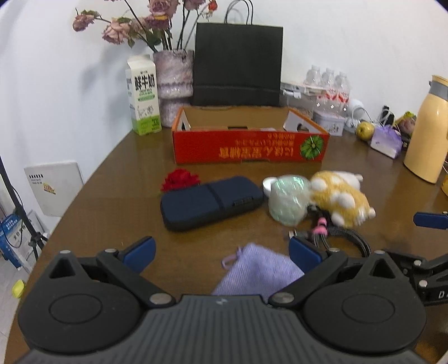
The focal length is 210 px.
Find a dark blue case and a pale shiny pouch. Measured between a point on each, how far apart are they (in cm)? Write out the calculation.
Dark blue case: pixel (211, 203), depth ≈ 26.7 cm
Pale shiny pouch: pixel (288, 200), depth ≈ 25.0 cm
Difference across the image ≈ 9.6 cm
Depth difference = 26.7 - 25.0 = 1.7 cm
Total distance = sqrt(difference across the image^2 + depth difference^2) = sqrt(9.6^2 + 1.7^2) = 9.7 cm
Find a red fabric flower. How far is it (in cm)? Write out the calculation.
Location: (180, 180)
Edge pixels: (164, 181), (197, 175)
Size in pixels = sqrt((197 - 164)^2 + (181 - 175)^2) = 34 px
Real size ≈ 5.3 cm
Depth = focal length * real size / size in pixels = 210 * 5.3 / 34 = 32.7 cm
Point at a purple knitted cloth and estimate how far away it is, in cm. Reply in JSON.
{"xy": [257, 273], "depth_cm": 19.9}
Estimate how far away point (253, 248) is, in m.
0.225
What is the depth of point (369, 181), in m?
0.378
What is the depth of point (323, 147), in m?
0.415
